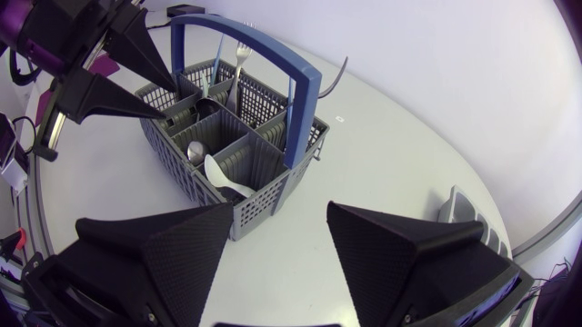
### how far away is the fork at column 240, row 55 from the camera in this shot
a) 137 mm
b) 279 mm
b)

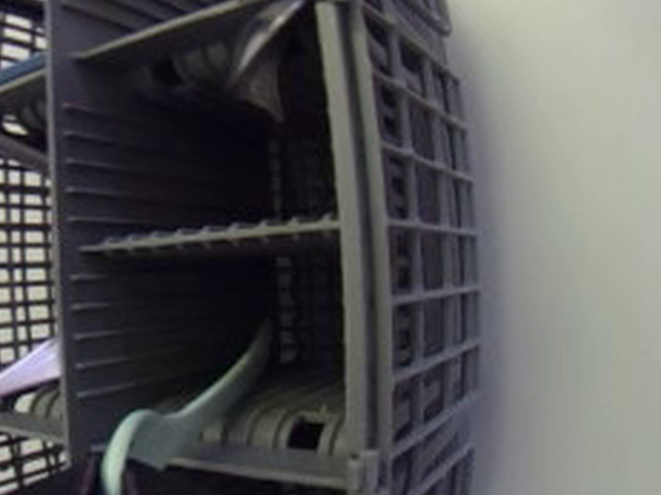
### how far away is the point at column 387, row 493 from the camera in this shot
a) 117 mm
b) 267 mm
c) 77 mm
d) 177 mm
a)

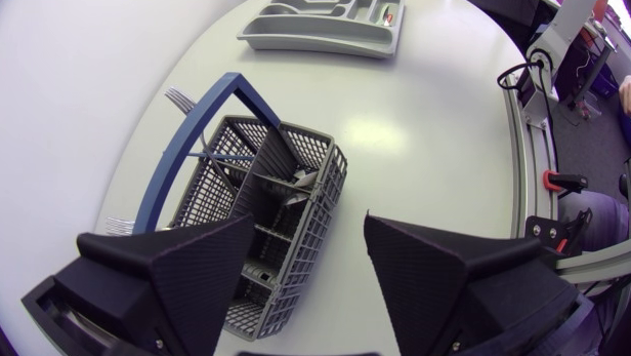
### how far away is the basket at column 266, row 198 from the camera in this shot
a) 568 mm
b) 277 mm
b)

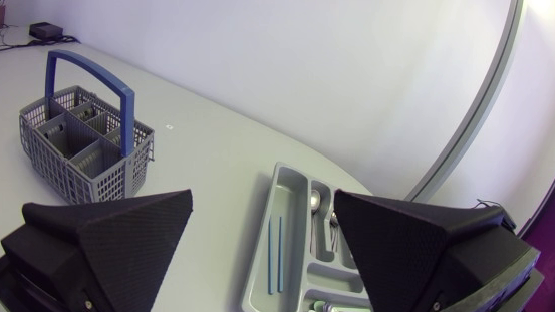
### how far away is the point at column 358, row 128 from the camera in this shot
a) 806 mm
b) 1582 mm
a)

